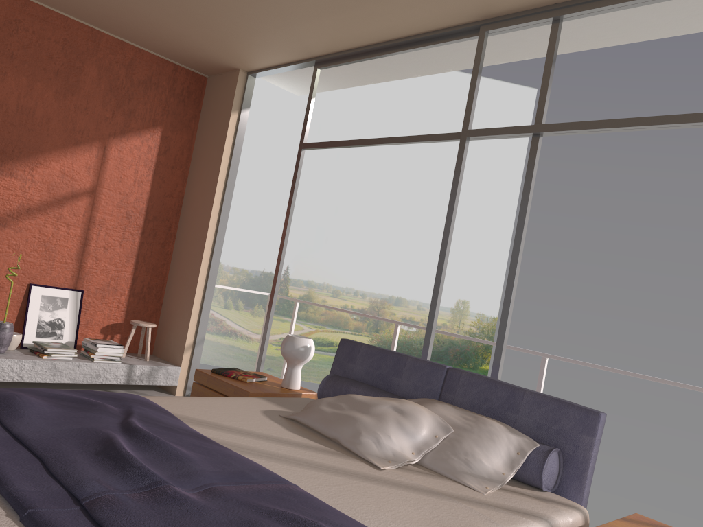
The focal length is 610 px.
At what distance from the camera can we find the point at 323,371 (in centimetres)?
2268

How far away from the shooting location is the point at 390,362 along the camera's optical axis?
11.5 ft

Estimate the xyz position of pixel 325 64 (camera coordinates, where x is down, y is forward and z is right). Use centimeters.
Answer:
(-168, 514, -22)

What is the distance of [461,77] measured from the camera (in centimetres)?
2350

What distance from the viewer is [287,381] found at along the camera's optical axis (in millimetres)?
3926

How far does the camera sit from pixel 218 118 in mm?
5955

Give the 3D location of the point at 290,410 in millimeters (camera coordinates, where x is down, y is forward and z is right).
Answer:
(792, 3288, -328)

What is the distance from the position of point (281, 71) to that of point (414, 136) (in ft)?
6.29

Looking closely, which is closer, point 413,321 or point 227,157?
point 227,157

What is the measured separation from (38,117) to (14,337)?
6.08 ft

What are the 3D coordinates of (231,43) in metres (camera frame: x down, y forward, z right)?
(-1.89, 5.22, -1.03)

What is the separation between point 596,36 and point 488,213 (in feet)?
65.2

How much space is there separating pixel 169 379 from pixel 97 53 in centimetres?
302

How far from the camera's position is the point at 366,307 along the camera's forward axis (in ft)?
75.1

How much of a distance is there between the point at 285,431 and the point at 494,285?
70.1ft

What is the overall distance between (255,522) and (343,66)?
4.36 metres

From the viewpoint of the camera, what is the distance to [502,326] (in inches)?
141

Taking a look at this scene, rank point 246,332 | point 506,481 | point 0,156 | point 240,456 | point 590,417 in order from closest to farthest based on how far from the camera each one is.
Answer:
point 240,456, point 506,481, point 590,417, point 0,156, point 246,332

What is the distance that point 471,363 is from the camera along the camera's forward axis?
23.2 m

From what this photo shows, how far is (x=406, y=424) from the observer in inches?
107

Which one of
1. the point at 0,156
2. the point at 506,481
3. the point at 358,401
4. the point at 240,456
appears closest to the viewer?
the point at 240,456

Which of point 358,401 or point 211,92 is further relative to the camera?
point 211,92
